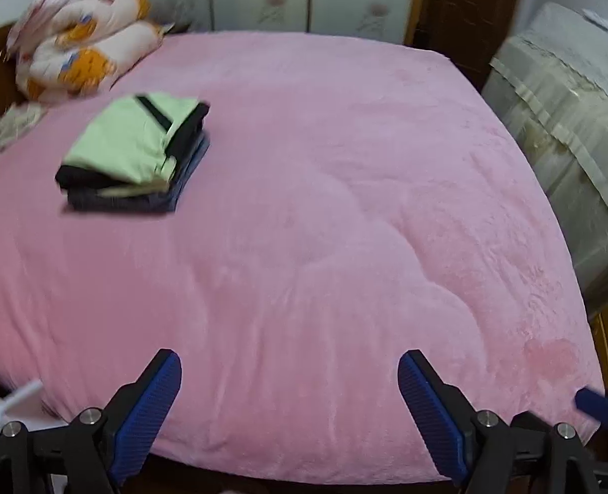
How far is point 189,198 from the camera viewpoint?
1.904 ft

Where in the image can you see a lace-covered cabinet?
[589, 131]

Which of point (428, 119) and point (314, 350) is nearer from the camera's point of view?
point (314, 350)

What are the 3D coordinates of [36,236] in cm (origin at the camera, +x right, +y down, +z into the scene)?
(-59.3, -4.0, 50.7)

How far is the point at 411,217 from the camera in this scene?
581 mm

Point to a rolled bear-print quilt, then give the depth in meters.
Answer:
(81,57), 0.829 meters

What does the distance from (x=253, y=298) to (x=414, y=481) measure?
0.38 meters

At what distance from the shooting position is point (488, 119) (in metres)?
0.92

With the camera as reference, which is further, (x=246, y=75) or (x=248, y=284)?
(x=246, y=75)

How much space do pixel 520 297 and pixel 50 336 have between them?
0.86 meters

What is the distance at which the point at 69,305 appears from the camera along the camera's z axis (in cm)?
42.4

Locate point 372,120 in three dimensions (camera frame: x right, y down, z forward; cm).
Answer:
(19.0, -35.0, 80.0)

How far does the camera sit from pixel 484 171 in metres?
0.71

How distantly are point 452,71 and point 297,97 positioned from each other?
36.32 inches

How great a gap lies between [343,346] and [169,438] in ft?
0.93

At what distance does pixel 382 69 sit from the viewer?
1096 mm

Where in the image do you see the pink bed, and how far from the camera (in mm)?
(313, 232), 543 mm

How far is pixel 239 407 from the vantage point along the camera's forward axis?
365mm

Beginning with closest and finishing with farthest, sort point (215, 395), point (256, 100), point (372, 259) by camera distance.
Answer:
point (215, 395)
point (372, 259)
point (256, 100)

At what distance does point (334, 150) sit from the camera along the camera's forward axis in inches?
27.30
